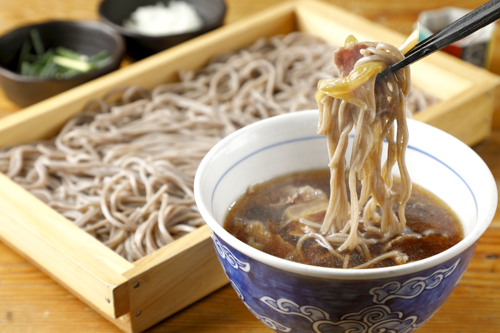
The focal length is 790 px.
Question: real length of the bundle of soba noodles near (365, 152) in m? Leave out the unit.
Answer: 0.098

Question: size check: the yellow-green leek piece near (359, 77) or the white bowl rim near (336, 271), which wins?
Answer: white bowl rim

Question: Looking at the picture, what's the actual width of the bundle of soba noodles near (365, 152) in m? Leave out the unit.
Answer: 0.034

Question: How far is the white bowl rim near (336, 271) from me, looking through this camera in m? Leave out the unit.
Answer: 0.291

Question: What's the depth of the sliced green onion near (72, 64) in this frame in m? Leave out the unit.
Answer: 0.645

Question: I'd like to know which is nearer the camera: the bundle of soba noodles near (365, 152) or the small condiment container near (465, 45).
Answer: bundle of soba noodles

